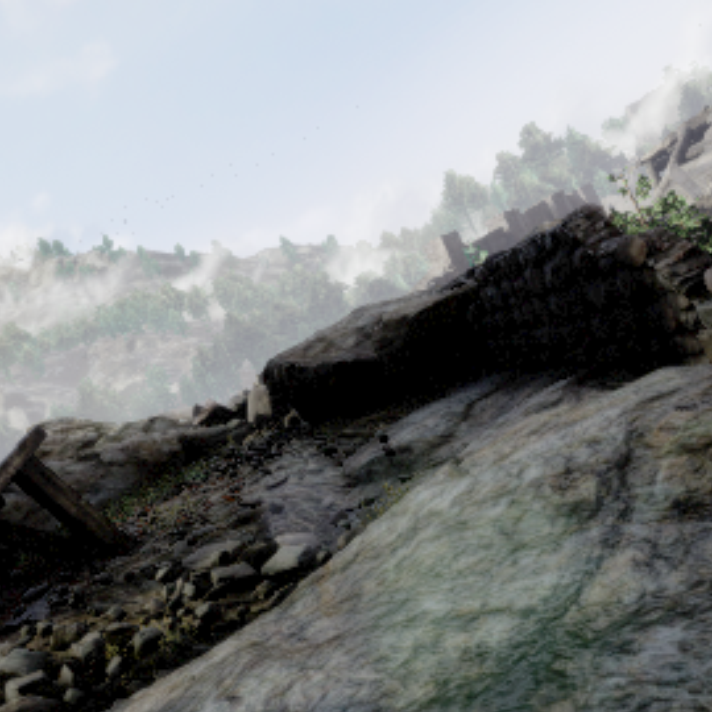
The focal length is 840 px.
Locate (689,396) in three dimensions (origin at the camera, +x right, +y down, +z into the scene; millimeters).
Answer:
(1027, 155, 2955)

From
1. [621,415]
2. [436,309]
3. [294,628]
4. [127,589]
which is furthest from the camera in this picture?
[436,309]

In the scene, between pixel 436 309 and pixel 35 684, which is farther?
pixel 436 309

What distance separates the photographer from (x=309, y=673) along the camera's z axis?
1959 mm

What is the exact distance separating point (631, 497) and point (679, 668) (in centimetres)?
115

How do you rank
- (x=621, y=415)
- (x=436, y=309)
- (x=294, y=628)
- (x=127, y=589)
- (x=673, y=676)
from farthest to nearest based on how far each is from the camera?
(x=436, y=309) > (x=127, y=589) > (x=621, y=415) > (x=294, y=628) > (x=673, y=676)

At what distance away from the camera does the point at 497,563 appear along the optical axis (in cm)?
238

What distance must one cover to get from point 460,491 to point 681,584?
161 centimetres

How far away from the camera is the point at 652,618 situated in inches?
61.3

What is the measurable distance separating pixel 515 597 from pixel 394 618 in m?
0.36

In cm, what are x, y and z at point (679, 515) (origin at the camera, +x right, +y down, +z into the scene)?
(75, 40, 219)

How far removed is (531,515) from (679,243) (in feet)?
6.30

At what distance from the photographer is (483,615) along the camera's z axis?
194 cm

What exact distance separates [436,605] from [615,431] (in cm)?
102

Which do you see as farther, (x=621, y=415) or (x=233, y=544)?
(x=233, y=544)

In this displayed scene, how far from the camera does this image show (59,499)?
181 inches

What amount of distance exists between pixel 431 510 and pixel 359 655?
4.32ft

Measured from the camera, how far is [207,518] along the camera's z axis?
496 centimetres

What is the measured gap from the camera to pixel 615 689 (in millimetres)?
1299

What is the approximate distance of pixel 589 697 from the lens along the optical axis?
1.30 m

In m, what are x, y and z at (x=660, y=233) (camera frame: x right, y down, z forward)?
(1.29, -0.51, 4.16)

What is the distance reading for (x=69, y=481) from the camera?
8447 mm

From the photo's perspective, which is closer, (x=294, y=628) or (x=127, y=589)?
(x=294, y=628)
